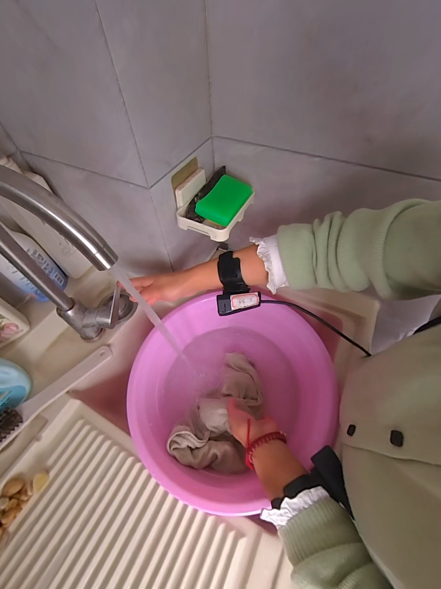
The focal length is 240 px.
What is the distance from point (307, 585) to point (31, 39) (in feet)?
1.939

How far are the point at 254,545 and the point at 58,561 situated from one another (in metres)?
0.258

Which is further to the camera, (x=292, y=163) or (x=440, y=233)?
(x=292, y=163)

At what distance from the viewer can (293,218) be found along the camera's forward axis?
1.479 feet

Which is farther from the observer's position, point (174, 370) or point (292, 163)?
point (174, 370)

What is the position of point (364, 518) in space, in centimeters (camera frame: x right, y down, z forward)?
(13.4, 20.7, 22.4)

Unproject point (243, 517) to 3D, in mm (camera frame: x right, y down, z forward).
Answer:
(31, 302, 329)

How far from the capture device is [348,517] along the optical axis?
267mm

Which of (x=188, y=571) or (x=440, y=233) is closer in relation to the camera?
(x=440, y=233)

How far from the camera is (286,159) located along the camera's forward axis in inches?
14.91

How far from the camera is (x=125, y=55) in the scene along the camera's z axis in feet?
0.731

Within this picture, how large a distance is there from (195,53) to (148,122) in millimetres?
119

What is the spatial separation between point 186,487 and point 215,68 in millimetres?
597

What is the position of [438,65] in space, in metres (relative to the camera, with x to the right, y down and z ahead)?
(0.222, -0.233, 0.241)

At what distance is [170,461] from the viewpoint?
377 millimetres

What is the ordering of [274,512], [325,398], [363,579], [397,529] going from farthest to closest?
[325,398]
[274,512]
[363,579]
[397,529]

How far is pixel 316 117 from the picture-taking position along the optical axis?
0.325 meters

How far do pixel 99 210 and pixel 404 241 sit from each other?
44.2 centimetres

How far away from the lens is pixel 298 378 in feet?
1.552

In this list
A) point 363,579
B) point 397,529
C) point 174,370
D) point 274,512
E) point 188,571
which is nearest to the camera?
point 397,529

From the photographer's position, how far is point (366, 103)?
28.7 cm

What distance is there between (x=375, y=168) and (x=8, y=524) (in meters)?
0.708

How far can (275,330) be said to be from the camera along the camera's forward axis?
521 mm
